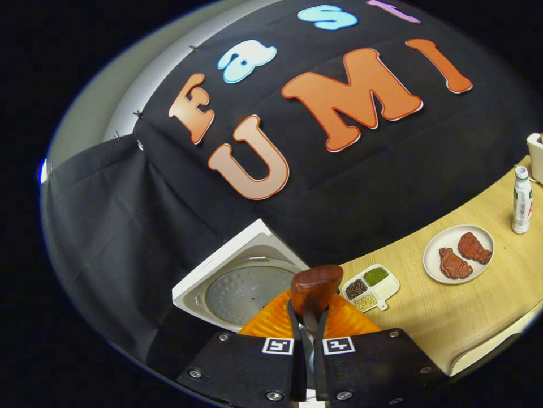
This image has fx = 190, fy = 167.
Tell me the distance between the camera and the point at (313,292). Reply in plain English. Roughly 8.7 cm from the viewpoint.
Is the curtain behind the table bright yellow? No, it's black.
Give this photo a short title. Gripper at a table with food
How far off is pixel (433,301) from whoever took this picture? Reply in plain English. That's 22.6 cm.
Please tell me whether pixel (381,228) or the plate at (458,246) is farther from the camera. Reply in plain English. Pixel (381,228) sits farther back.
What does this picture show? A gripper holds a reddish-brown object over a light wooden table with food, a bottle and a white container, in front of a black cloth with colourful letters.
